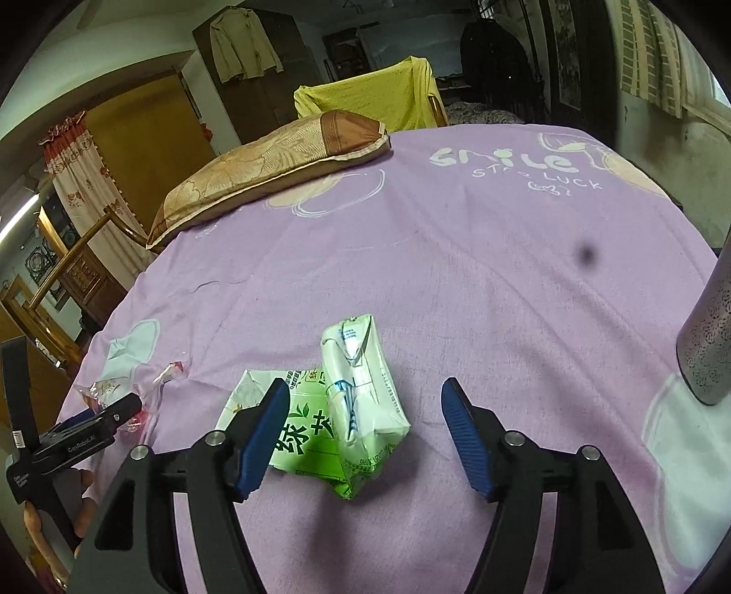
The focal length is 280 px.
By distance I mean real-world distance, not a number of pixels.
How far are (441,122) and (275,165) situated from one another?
0.748 metres

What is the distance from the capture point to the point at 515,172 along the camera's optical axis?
0.990 ft

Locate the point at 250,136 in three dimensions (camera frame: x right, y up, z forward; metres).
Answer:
(-0.989, 1.472, 1.890)

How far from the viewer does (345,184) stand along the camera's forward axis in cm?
40.2

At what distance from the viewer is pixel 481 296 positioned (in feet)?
0.611

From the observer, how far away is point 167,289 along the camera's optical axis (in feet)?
1.177

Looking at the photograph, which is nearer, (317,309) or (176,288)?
(317,309)

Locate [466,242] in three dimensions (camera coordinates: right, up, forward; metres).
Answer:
(0.086, 0.060, 0.230)

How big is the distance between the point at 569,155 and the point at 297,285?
0.451m

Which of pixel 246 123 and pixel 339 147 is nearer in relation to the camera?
pixel 339 147

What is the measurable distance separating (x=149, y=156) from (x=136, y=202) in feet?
1.253

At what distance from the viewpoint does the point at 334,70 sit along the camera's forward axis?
341.9 centimetres

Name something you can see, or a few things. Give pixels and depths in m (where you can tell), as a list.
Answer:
- patterned metal cylinder (708, 347)
- crushed green-and-white drink carton (365, 402): 0.111 m
- flattened green tea carton (297, 439): 0.119 m
- bag (104, 392)

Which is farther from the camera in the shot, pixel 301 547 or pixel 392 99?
pixel 392 99

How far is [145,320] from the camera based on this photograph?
31.8 centimetres

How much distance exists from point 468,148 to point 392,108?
0.752 meters

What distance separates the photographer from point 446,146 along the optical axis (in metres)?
0.411

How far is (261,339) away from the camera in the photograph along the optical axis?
22.1 cm
